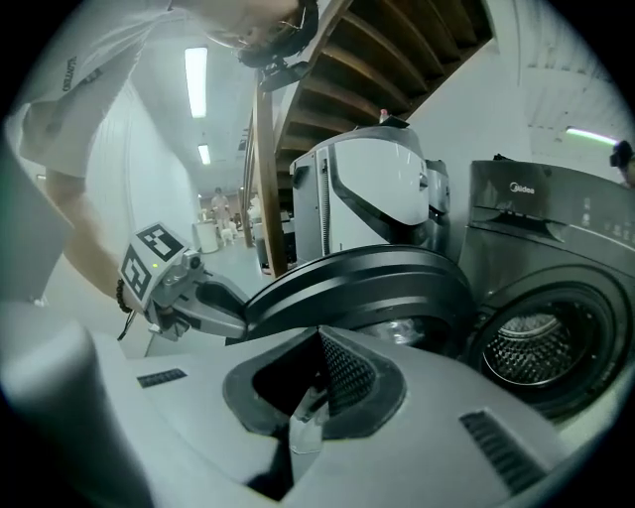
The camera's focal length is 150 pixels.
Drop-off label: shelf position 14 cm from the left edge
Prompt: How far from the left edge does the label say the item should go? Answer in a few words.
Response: 14 cm

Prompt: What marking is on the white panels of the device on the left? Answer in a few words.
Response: Black-and-white square fiducial markers

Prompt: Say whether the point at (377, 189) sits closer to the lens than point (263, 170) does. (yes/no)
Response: yes

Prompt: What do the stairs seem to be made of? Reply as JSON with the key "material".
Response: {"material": "wood"}

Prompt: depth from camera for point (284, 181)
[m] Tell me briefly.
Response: Around 1.582 m.

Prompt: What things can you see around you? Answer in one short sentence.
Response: I can see a front-loading washing machine, a wooden staircase, ceiling lights, a person and another hand-held gripper.

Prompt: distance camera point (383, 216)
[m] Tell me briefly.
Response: Close to 0.498 m.

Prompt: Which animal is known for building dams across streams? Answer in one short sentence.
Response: Beavers are known for building dams across streams.

